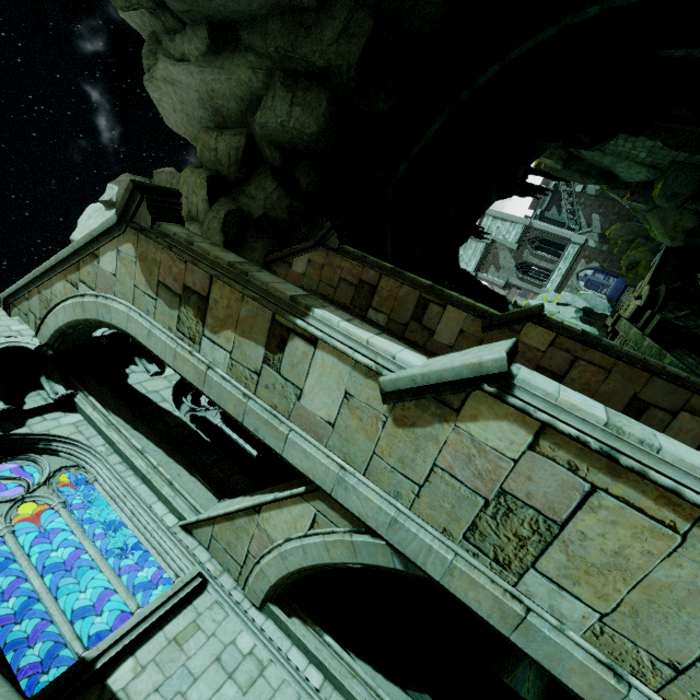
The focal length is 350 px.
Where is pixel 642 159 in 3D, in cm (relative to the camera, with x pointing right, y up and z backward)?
(1788, 1166, -2139)

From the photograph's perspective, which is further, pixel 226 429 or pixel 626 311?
pixel 626 311

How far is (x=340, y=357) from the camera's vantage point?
14.3 ft

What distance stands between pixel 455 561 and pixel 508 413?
6.19ft

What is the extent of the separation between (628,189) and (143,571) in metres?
36.0

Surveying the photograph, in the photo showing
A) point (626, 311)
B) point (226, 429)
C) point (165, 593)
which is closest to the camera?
point (165, 593)

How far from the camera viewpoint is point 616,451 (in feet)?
10.0

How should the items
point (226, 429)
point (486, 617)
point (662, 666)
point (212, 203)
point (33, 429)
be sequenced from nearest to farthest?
point (662, 666) → point (486, 617) → point (33, 429) → point (226, 429) → point (212, 203)

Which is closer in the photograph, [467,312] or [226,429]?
[467,312]

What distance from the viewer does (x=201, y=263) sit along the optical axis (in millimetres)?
5320

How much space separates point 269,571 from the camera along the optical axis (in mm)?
5934

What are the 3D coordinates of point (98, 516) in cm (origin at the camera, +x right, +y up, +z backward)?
(-695, -462, -969)

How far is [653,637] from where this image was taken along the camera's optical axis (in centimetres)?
316

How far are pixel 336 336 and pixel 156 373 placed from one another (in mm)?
8683

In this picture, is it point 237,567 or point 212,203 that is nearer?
point 237,567

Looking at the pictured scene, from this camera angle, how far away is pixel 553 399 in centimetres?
332

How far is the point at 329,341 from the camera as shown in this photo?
430 cm

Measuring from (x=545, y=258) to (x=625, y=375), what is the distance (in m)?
41.8

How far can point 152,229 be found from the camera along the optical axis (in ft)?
19.6

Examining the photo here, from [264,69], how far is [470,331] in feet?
31.5

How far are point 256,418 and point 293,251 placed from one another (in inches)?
299

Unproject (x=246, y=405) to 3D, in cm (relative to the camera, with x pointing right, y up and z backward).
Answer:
(-157, -84, -533)

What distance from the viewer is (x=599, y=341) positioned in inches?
309
